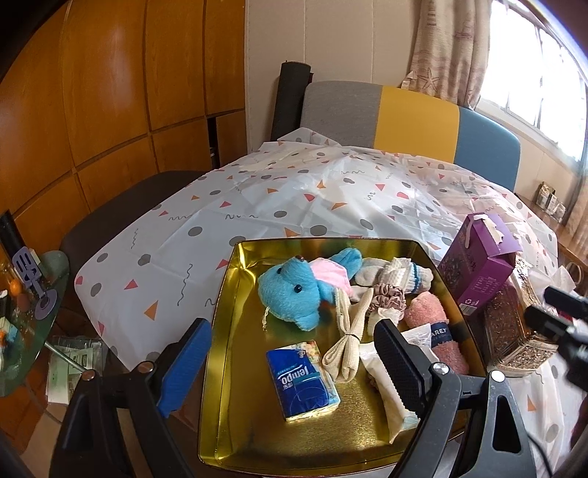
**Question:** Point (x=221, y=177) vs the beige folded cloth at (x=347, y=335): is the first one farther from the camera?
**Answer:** Yes.

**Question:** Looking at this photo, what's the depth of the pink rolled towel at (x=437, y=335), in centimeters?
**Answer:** 20.1cm.

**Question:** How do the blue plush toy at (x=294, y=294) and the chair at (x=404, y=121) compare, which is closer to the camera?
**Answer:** The blue plush toy sits closer.

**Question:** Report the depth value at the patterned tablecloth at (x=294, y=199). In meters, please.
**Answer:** 0.497m.

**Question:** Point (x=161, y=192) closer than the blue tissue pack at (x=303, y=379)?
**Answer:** No.

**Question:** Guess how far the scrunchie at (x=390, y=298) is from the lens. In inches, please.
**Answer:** I'd estimate 9.1in.

